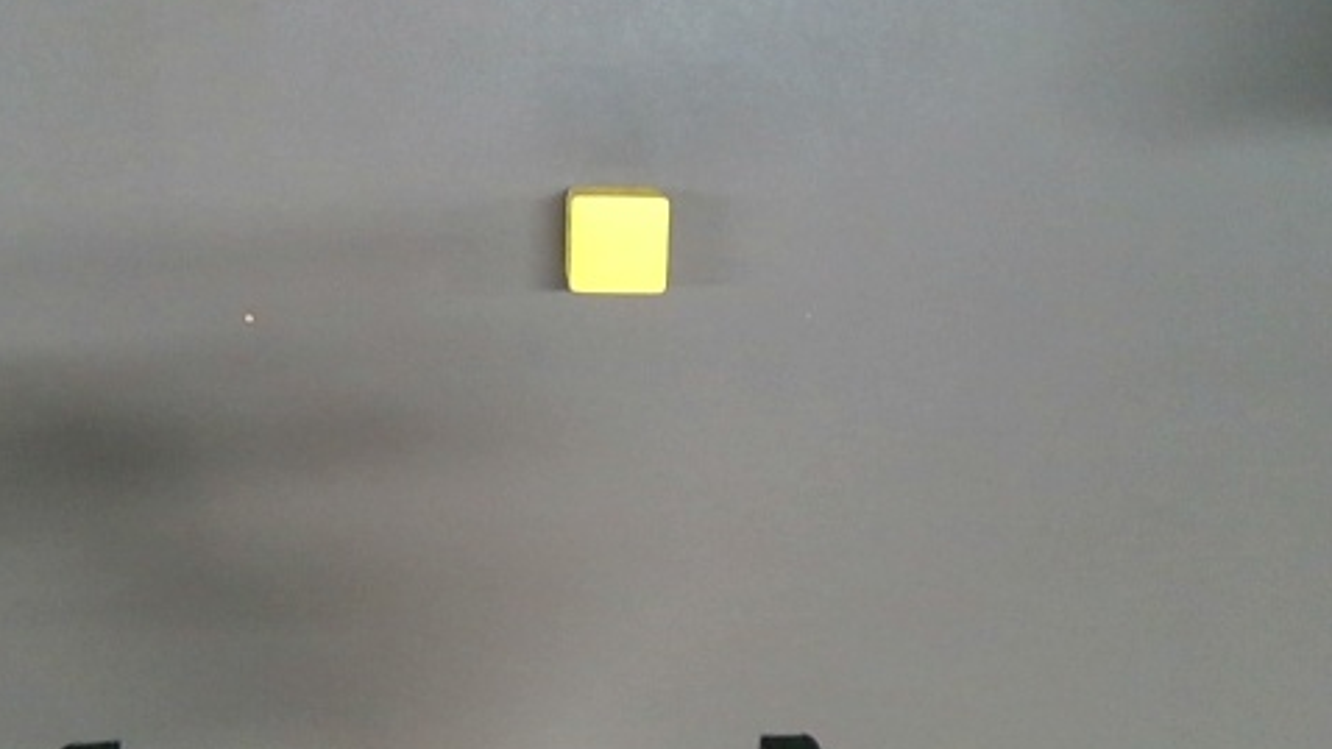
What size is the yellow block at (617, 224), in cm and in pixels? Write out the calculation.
Actual size: about 5.4 cm
Opposite edges: (617, 187), (617, 293)
Apparent size = 293 - 187 = 106 px
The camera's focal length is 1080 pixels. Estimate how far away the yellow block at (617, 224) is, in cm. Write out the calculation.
Depth = focal length * actual size / apparent size = 1080 * 5.4 / 106 = 55.0 cm
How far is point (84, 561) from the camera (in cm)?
64.4
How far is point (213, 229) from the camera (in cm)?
59.5
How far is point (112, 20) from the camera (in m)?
0.568
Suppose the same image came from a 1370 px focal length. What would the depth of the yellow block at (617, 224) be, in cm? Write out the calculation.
Depth = focal length * actual size / apparent size = 1370 * 5.4 / 106 = 69.8 cm
